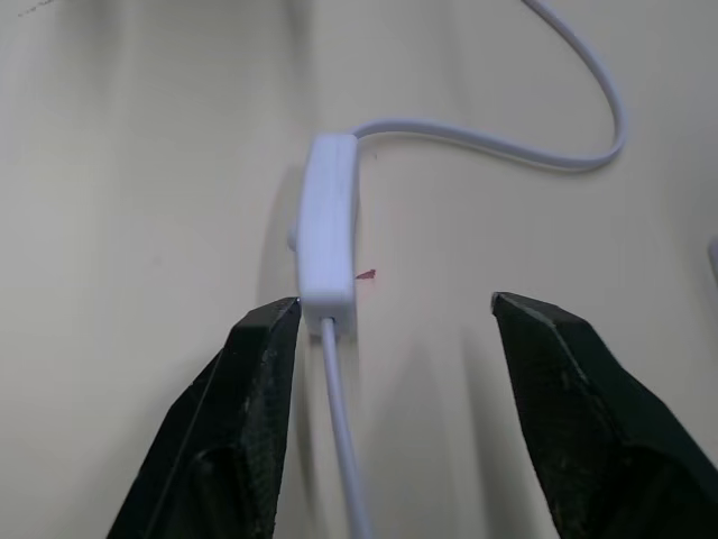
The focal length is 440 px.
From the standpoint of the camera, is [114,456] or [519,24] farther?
[519,24]

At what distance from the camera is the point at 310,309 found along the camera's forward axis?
0.340 ft

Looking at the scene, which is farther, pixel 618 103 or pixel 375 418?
pixel 618 103

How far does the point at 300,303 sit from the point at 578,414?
6.1cm

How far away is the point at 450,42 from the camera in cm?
18.5

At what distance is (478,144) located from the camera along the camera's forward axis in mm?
165

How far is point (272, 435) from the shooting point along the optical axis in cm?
7.5

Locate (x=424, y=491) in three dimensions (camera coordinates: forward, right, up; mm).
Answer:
(112, 18, -57)

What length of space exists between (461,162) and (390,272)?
0.06 meters

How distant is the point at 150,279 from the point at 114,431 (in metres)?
0.04

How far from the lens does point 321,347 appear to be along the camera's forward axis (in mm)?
121

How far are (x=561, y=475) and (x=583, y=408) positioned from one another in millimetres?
14

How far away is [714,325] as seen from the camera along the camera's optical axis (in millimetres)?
153

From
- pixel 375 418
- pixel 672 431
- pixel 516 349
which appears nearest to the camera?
pixel 672 431

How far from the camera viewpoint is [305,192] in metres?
0.11

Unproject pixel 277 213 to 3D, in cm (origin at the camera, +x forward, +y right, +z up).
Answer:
(13.7, -2.3, 1.7)

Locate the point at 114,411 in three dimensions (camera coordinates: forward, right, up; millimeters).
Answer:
(106, -58, -34)

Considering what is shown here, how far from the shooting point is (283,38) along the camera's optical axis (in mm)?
168

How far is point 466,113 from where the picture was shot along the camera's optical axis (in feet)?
0.56

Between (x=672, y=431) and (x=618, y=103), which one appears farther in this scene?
(x=618, y=103)

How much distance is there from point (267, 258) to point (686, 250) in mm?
154

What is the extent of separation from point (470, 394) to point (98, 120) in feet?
0.46

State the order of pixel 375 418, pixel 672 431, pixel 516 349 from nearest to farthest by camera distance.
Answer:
1. pixel 672 431
2. pixel 516 349
3. pixel 375 418
